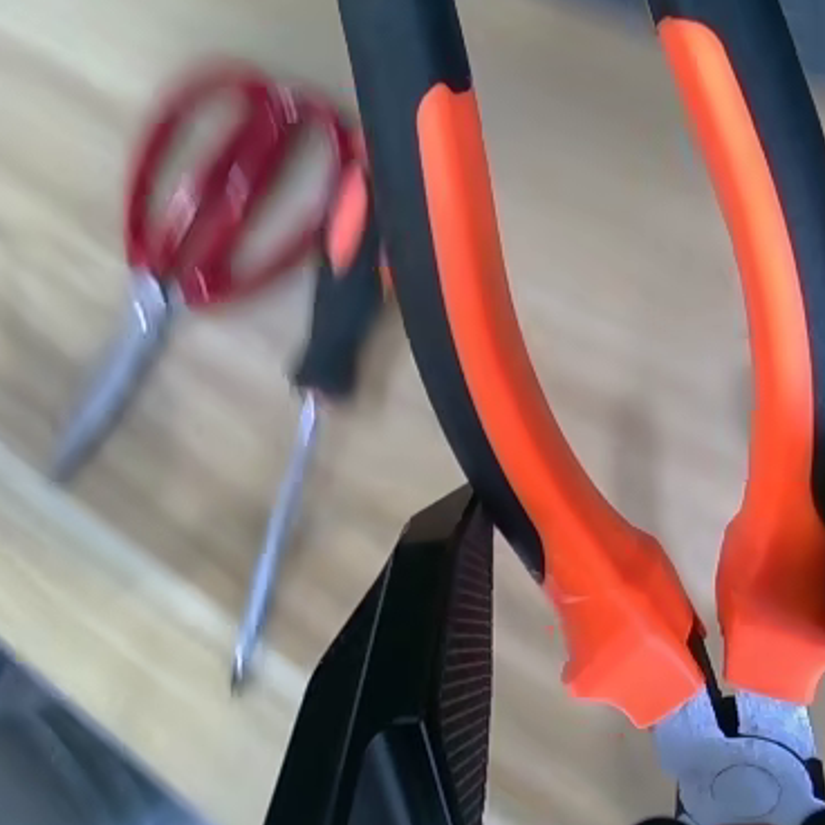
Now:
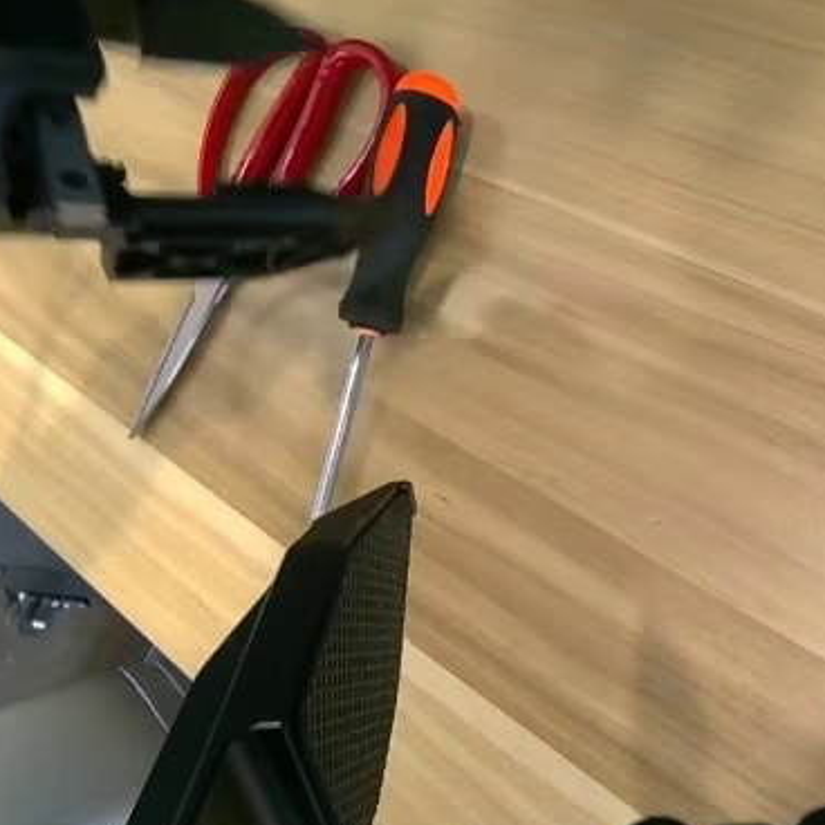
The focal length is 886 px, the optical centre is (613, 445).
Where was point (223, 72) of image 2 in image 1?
[147, 93]
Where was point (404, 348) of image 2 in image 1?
[351, 415]
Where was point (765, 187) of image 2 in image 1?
[718, 288]
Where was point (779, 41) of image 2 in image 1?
hidden
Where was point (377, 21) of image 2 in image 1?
[323, 62]
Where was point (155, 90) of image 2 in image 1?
[67, 102]
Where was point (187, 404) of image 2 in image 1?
[111, 453]
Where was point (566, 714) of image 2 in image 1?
[518, 787]
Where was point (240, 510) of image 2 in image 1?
[174, 569]
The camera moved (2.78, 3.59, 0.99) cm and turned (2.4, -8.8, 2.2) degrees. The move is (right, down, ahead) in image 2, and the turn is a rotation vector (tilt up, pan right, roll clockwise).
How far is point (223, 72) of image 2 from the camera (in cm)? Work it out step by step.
Match in image 1: (147, 93)
Lens distortion: small
Without the rotation = (147, 93) rotated by (-2.4, 8.8, -2.2) degrees = (303, 171)
Shift in y = 171 - 72 = 99 px
Pixels from centre = 171 - 445 = -274 px
Depth = (focal length · move down - pixels from centre · move ahead) / shift = (886 · 3.59 - (-274) · 0.99) / 99 = (3180.74 - (-271.26)) / 99 = 3452 / 99 = 34.9 cm
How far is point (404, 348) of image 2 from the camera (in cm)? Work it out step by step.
Match in image 1: (351, 415)
Lens distortion: small
Without the rotation = (351, 415) rotated by (-2.4, 8.8, -2.2) degrees = (493, 460)
Shift in y = 460 - 348 = 112 px
Pixels from centre = 460 - 445 = 15 px
Depth = (focal length · move down - pixels from centre · move ahead) / shift = (886 · 3.59 - 15 · 0.99) / 112 = (3180.74 - 14.85) / 112 = 3165.89 / 112 = 28.3 cm
